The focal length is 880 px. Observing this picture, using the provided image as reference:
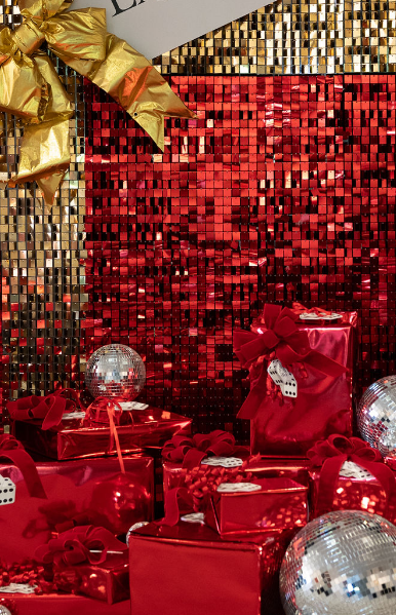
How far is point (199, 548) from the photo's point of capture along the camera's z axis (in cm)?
154

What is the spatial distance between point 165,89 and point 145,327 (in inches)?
23.8

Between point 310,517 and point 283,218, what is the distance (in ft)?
2.74

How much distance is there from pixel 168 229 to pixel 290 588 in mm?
1047

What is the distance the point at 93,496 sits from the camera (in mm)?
1837

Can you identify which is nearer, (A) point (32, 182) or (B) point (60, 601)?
(B) point (60, 601)

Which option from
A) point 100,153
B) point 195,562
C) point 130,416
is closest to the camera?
point 195,562

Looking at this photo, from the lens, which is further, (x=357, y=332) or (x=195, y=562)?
(x=357, y=332)

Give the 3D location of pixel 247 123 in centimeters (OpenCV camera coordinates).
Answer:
(13, -47, 224)

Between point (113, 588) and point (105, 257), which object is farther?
point (105, 257)

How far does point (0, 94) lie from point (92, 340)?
0.66 m

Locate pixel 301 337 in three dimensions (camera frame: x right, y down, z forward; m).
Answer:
(0.21, 0.06, 1.81)

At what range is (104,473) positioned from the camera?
6.00 ft

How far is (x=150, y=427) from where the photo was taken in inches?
74.4

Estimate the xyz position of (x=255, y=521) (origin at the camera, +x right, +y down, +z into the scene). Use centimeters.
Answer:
(11, 39, 163)

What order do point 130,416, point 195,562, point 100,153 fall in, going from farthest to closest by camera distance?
point 100,153, point 130,416, point 195,562

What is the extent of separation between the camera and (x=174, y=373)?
229 cm

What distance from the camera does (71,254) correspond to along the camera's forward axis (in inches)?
88.9

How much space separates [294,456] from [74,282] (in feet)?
2.50

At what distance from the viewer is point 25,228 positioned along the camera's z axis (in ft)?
7.38

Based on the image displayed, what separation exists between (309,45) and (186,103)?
35cm

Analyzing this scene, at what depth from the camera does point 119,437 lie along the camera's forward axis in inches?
73.1

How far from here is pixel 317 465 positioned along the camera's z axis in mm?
1725
